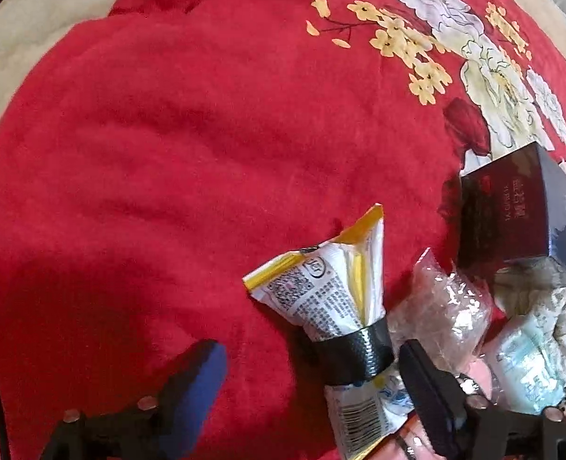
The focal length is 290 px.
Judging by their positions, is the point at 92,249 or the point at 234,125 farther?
the point at 234,125

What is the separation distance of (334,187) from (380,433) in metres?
0.11

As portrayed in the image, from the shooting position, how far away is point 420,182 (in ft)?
0.50

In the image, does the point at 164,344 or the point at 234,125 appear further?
the point at 234,125

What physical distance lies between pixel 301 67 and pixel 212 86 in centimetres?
5.0

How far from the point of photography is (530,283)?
13.7 cm

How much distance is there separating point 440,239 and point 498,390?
108mm

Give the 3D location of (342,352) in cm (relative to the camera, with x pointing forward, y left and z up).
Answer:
(9.8, -2.2, -4.5)

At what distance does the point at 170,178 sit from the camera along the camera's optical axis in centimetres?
11.8

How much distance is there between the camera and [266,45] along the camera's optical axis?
0.448ft

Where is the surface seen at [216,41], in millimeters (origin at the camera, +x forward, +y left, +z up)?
(129, 38, 103)

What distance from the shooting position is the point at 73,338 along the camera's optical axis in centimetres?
9.6

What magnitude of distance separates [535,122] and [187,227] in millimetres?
346

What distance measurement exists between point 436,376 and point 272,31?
185mm

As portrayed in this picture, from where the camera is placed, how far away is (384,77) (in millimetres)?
155

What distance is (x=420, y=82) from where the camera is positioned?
16.4 centimetres

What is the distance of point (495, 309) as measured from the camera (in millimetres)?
162

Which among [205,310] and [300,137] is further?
[300,137]

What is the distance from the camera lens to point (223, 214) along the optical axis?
0.12 metres

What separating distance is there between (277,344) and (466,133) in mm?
192

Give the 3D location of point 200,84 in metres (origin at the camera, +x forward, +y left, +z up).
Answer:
(0.123, 0.041, 0.071)
